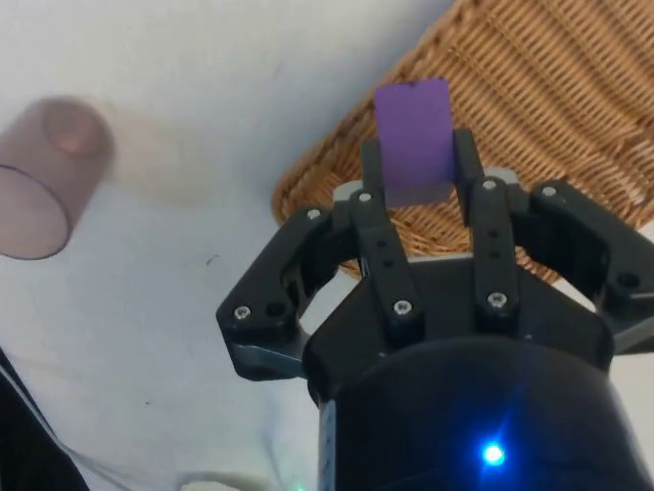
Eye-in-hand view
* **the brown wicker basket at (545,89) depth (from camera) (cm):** 38.5
